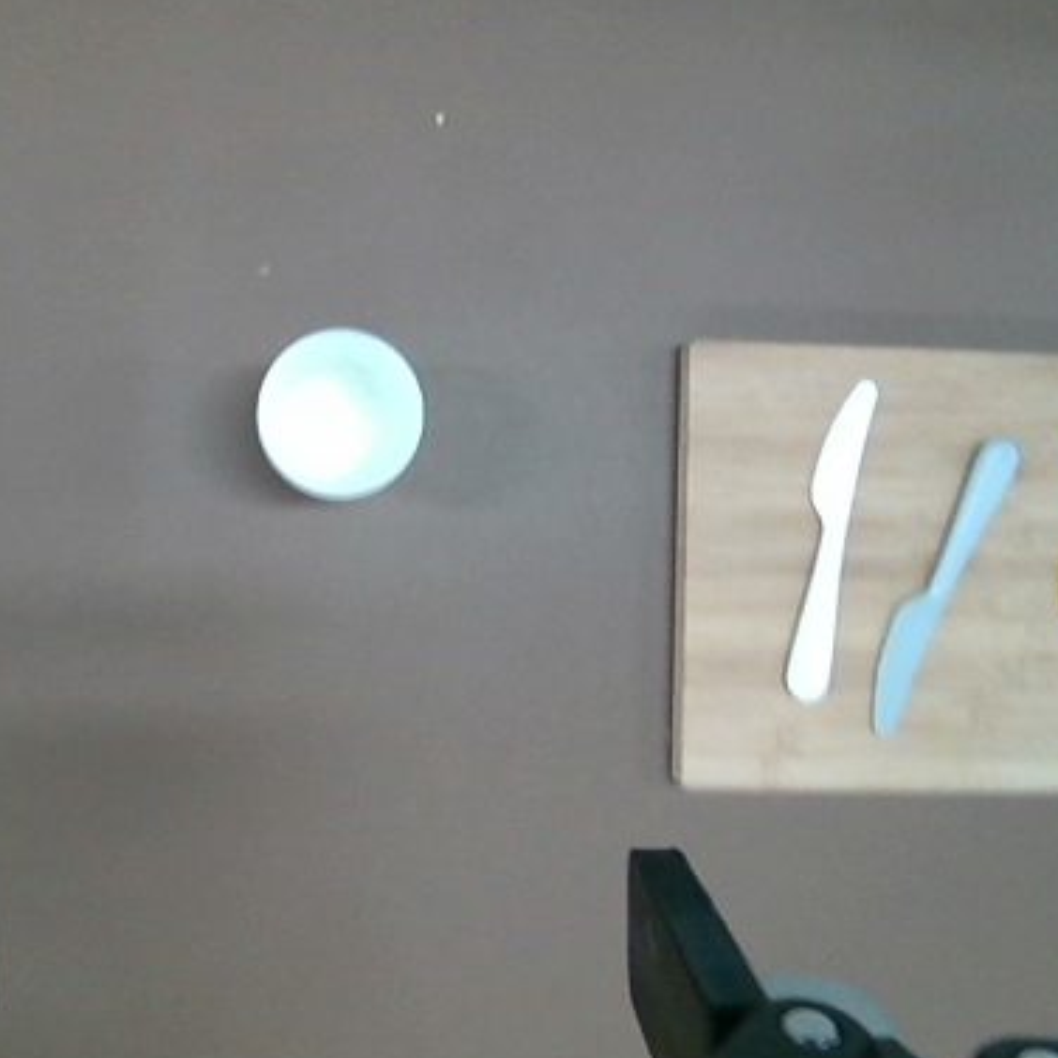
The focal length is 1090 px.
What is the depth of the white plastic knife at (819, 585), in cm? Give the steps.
Real span ~ 16.6 cm
Edge pixels: (801, 698), (851, 393)
Span in pixels = sqrt((851 - 801)**2 + (698 - 393)**2) = 309 px
Depth = focal length * real span / span in pixels = 1090 * 16.6 / 309 = 58.6 cm
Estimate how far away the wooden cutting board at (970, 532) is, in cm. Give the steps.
Real span ~ 23.7 cm
Edge pixels: (967, 788), (973, 352)
Span in pixels = sqrt((973 - 967)**2 + (788 - 352)**2) = 436 px
Depth = focal length * real span / span in pixels = 1090 * 23.7 / 436 = 59.2 cm
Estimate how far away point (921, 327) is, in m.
0.604
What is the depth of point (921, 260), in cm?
60.5
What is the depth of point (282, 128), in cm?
58.8
